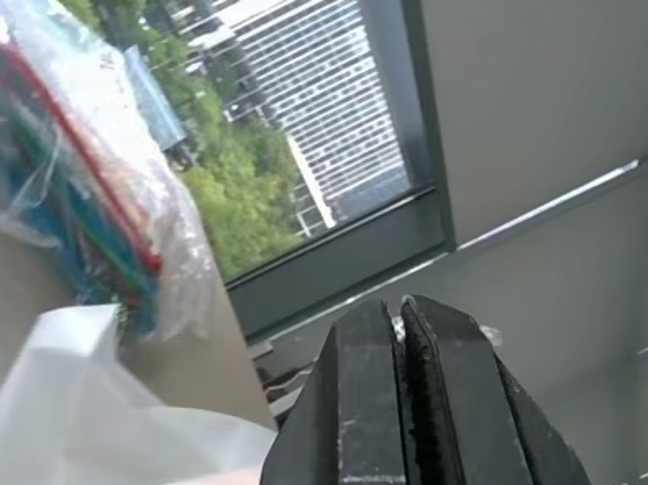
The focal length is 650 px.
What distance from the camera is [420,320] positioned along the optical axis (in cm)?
8.4

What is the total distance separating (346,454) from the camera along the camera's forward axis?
0.064 m

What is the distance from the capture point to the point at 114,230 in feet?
1.293

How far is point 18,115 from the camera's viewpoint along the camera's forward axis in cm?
33.3

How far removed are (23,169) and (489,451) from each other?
337mm

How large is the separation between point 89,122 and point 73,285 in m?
0.101

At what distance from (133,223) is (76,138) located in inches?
2.78

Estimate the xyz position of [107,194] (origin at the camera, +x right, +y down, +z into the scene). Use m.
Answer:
(-0.130, -0.029, 0.392)

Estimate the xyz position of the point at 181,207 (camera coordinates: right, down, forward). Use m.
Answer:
(-0.113, -0.027, 0.517)

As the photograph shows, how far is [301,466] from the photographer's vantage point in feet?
0.214

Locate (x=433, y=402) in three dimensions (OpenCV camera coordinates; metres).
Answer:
(0.012, 0.018, 0.071)

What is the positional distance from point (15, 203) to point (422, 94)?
908mm

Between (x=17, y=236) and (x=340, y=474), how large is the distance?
0.318 metres

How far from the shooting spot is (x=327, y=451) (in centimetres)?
6.7

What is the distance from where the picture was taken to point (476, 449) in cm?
6.3

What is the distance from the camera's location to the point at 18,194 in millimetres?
341

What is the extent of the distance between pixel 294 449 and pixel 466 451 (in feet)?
0.059

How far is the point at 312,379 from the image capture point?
77 mm
